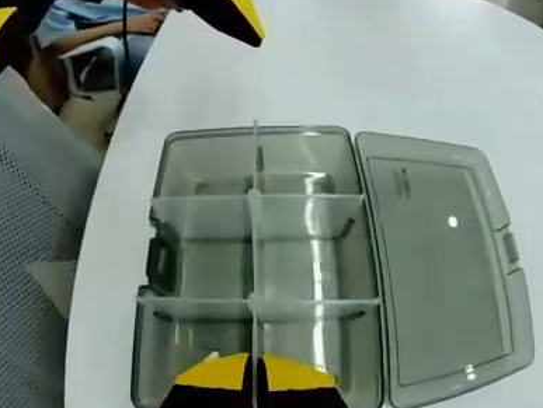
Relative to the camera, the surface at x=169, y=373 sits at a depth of 14.5 centimeters.
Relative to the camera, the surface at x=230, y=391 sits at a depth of 7.4 centimeters.
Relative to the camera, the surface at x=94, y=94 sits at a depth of 93.9 centimeters.
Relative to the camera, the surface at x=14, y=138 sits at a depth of 16.0 centimeters.
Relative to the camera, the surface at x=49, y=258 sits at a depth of 18.2 centimeters.
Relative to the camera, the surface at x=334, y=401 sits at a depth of 6.9 centimeters.
